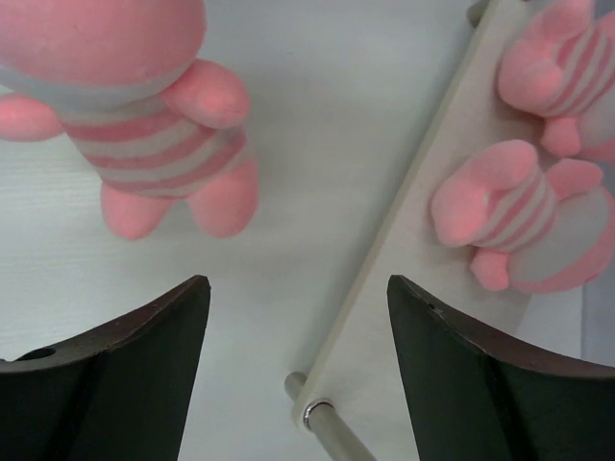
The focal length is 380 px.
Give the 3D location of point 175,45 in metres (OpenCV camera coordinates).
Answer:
(-0.047, -0.067, 0.133)

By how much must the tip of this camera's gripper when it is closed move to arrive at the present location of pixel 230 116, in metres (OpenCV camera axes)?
(-0.028, -0.069, 0.006)

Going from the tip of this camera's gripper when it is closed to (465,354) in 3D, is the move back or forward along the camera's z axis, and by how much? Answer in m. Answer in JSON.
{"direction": "back", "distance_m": 0.068}

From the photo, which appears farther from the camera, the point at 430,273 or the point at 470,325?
the point at 430,273

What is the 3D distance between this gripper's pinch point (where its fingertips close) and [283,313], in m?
0.231

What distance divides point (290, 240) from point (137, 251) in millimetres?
138

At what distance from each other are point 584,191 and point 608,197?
0.075 ft

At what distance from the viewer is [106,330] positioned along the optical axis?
9.0cm

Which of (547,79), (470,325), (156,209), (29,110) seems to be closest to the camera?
(470,325)

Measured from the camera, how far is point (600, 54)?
12.62 inches

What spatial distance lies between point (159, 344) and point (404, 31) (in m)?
0.412

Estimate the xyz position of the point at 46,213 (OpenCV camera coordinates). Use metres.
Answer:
(-0.207, -0.016, 0.295)

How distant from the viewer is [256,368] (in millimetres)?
366

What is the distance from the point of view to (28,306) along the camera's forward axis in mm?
296

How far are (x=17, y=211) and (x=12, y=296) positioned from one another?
0.218 feet

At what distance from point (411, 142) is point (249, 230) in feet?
0.664

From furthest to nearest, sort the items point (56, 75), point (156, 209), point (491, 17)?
1. point (491, 17)
2. point (156, 209)
3. point (56, 75)

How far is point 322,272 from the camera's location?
0.383 meters

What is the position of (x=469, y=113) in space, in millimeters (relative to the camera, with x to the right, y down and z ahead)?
(156, -115, 360)

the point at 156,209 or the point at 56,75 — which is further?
the point at 156,209

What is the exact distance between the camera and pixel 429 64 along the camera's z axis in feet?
1.353

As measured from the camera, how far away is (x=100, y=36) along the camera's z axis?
0.118 m

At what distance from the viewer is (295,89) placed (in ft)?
1.183

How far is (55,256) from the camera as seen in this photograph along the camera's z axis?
0.983ft

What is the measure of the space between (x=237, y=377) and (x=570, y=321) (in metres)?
0.468

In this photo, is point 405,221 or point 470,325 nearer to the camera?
point 470,325

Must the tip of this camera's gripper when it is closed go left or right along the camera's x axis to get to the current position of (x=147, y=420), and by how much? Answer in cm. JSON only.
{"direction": "left", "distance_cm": 3.5}
